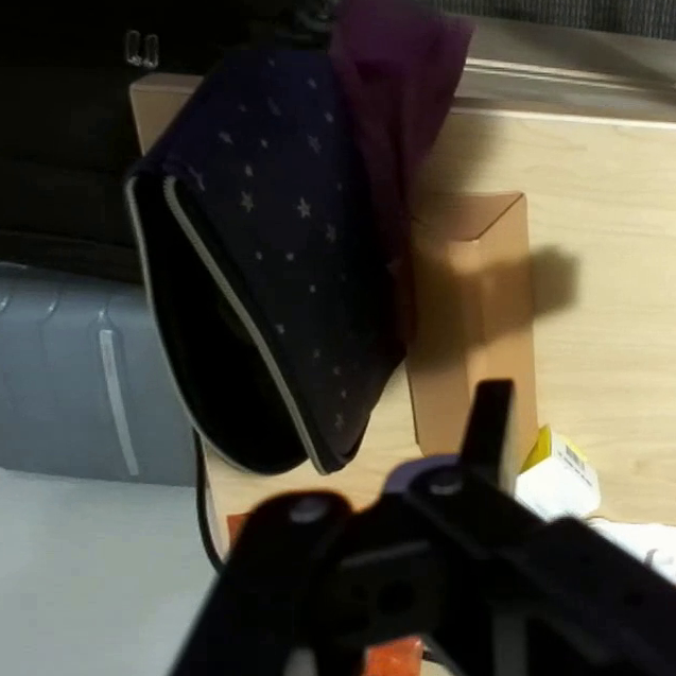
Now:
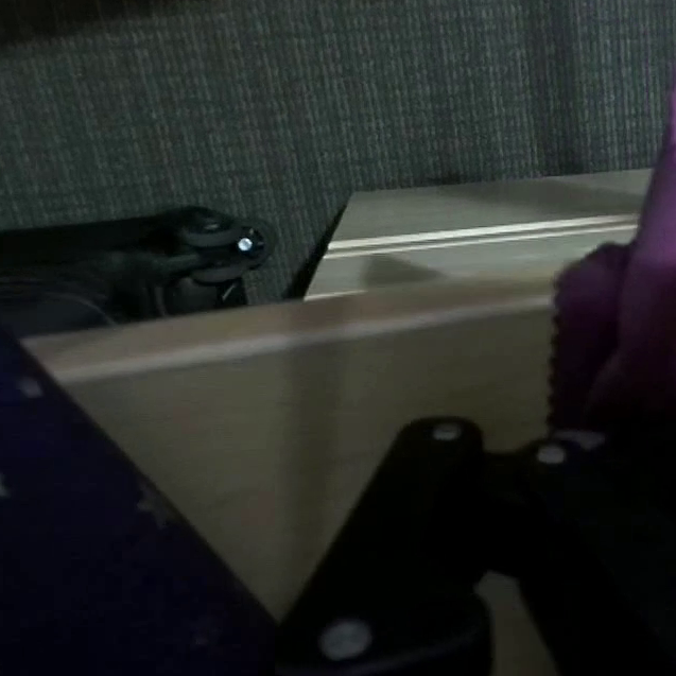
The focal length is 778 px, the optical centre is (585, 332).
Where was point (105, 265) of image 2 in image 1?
[244, 29]
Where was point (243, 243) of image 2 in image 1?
hidden
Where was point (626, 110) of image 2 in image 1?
out of view
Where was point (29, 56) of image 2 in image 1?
out of view
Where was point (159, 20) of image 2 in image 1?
out of view
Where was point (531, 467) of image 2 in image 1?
on the gripper
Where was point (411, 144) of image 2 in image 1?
out of view
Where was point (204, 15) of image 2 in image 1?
out of view
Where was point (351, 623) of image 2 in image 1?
on the gripper
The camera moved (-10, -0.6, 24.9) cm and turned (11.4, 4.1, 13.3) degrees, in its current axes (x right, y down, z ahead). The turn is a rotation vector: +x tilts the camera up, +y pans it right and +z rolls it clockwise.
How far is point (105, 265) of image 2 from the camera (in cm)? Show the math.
Same point in image 1: (244, 29)
Lens distortion: small
Corrected for the turn = (244, 29) rotated by (-11.4, -4.1, -13.3) degrees = (150, 278)
Shift in x = 150 - 105 = 45 px
Pixels from centre = 150 - 585 = -435 px
Depth = (focal length * move right - pixels from centre * move ahead) / shift = (778 * (-10) - (-435) * 24.9) / 45 = (-7780 - (-10831.5)) / 45 = 3051.5 / 45 = 67.8 cm
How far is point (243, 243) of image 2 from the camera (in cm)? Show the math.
Same point in image 1: hidden, so can't triangulate
Estimated depth ~ 77.6 cm
